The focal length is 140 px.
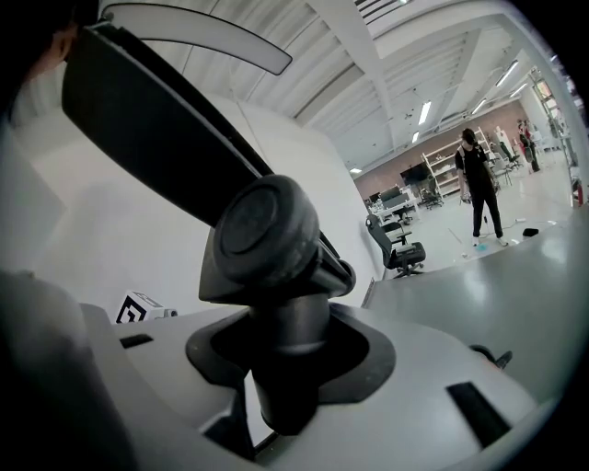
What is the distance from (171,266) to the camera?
443mm

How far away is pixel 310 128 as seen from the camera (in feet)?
6.567

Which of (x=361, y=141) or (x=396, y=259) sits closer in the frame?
(x=396, y=259)

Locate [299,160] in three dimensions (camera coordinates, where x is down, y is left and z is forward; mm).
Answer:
(-762, -39, 1366)

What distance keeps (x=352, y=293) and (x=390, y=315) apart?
0.441 m

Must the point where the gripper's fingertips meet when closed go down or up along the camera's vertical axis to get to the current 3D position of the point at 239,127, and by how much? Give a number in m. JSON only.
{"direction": "up", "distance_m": 0.926}

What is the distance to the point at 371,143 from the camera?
3510 mm

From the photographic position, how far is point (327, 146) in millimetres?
2175

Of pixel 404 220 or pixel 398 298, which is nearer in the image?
pixel 398 298

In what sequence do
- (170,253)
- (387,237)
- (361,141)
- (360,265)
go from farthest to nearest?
1. (361,141)
2. (387,237)
3. (360,265)
4. (170,253)

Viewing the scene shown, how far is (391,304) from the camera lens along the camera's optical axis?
1.171 meters

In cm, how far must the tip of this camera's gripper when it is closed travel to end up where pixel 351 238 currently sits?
160.5

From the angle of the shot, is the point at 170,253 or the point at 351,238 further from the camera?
the point at 351,238

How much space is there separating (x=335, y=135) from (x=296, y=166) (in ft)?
6.922

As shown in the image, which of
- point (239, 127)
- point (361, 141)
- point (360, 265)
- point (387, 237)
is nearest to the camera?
point (239, 127)

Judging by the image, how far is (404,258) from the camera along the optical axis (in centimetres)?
144.3

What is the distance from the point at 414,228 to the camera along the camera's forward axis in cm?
318.3

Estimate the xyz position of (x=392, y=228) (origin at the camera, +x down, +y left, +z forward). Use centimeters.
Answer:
(-7.0, -174.8, 220.9)

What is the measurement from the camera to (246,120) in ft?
3.351

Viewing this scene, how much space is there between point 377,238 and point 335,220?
738 millimetres

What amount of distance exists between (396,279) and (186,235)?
2078 millimetres

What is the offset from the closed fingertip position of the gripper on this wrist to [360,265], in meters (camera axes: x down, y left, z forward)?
(0.340, -0.774, 1.432)

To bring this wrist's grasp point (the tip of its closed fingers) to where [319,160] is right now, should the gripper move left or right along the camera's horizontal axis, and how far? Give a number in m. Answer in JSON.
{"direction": "right", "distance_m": 0.327}

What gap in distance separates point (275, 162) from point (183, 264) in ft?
3.283

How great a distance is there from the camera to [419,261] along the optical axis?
1.369 meters

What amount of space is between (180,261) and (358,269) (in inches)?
62.52

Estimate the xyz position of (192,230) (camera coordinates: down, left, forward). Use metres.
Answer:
(-0.009, 0.472, 0.549)
